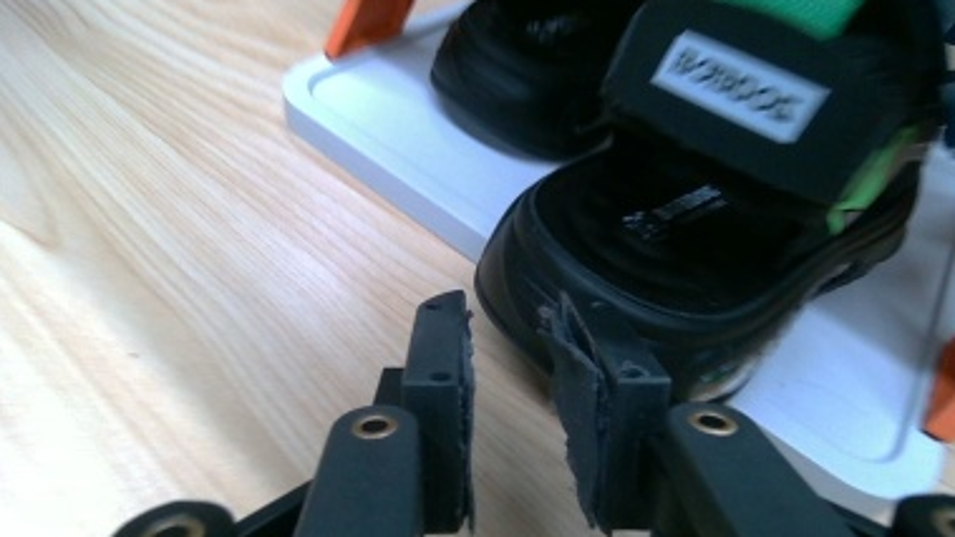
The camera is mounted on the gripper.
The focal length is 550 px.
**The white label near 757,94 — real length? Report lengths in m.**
Around 0.028 m long.

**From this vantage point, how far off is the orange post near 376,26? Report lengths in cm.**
22.5 cm or so.

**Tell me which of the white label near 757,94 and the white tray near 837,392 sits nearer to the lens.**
The white label.

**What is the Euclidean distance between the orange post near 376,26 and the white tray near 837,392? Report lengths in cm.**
Best guess: 21.1 cm.

